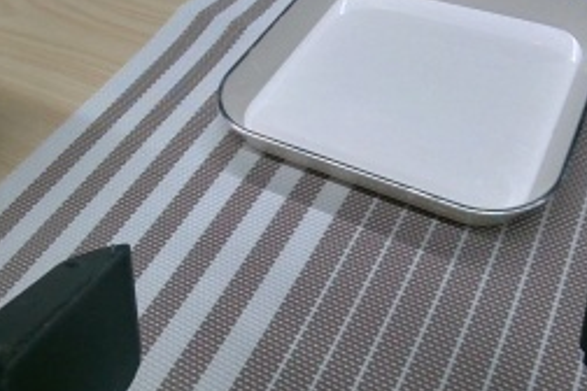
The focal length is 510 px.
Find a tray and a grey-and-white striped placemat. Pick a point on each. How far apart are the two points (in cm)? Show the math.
Tray: at (411, 84), depth ≈ 24.5 cm
Grey-and-white striped placemat: at (362, 378), depth ≈ 17.0 cm
Offset across the image ≈ 12.4 cm
Depth offset = 24.5 - 17.0 = 7.5 cm
Distance = sqrt(offset across the image^2 + depth offset^2) = sqrt(12.4^2 + 7.5^2) = 14.5 cm
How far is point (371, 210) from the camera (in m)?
0.21
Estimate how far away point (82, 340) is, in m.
0.07
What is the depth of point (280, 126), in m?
0.24
